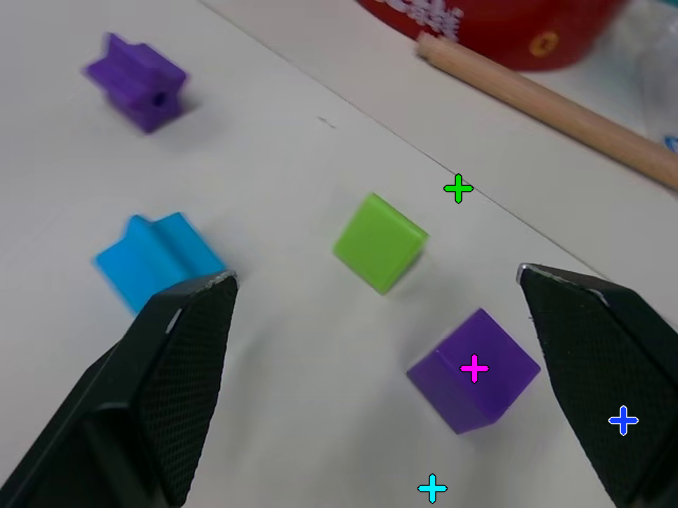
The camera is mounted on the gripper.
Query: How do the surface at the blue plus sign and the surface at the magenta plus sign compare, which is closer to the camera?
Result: surface at the blue plus sign
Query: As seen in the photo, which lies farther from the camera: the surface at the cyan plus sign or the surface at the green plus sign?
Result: surface at the green plus sign
